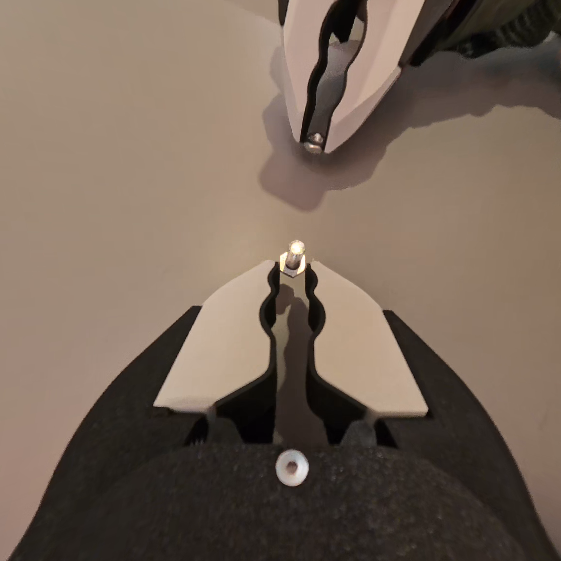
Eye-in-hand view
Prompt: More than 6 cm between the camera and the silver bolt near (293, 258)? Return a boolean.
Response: true

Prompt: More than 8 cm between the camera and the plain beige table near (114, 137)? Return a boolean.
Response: true

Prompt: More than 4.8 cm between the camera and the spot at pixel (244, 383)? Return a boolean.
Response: true

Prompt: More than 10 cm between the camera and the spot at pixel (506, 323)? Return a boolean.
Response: true

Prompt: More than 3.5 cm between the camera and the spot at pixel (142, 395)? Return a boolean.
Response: true

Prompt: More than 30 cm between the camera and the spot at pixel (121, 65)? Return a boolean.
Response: false

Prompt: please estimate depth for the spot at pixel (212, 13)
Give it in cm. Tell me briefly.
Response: 22.7 cm, roughly.

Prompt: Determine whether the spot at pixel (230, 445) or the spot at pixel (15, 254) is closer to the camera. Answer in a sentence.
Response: The closer one is the spot at pixel (230, 445).

